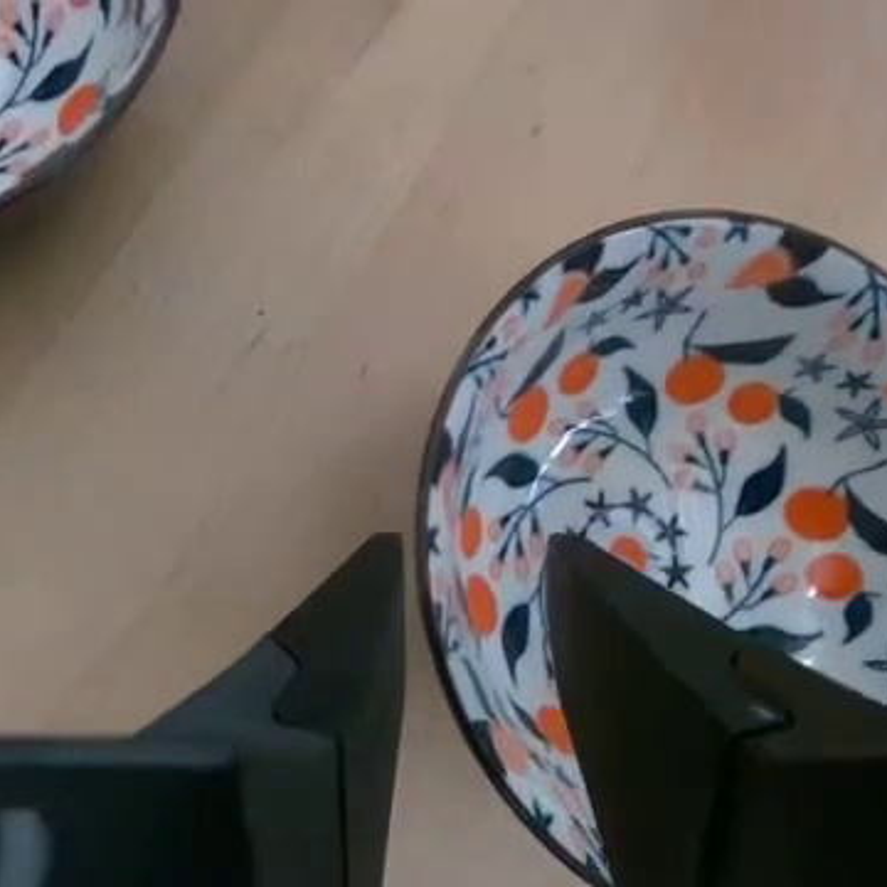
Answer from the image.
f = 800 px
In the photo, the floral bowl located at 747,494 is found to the right of the gripper.
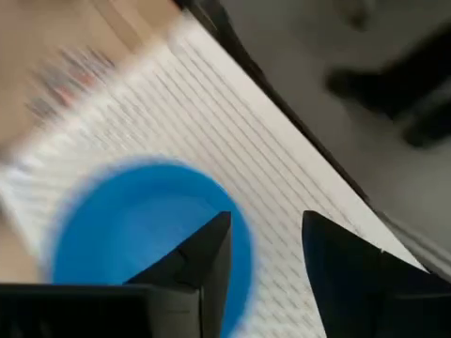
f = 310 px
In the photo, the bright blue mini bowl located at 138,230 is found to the left of the gripper.
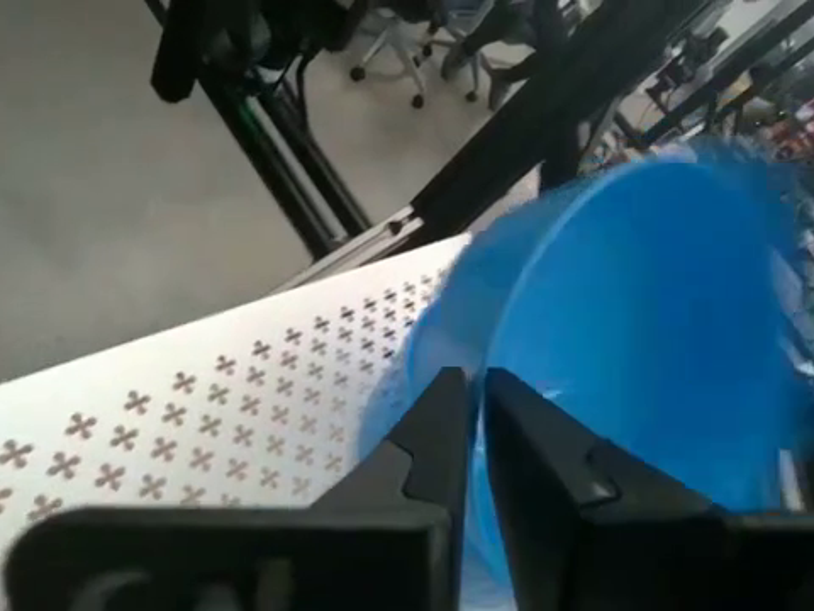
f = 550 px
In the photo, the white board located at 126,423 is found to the left of the gripper.
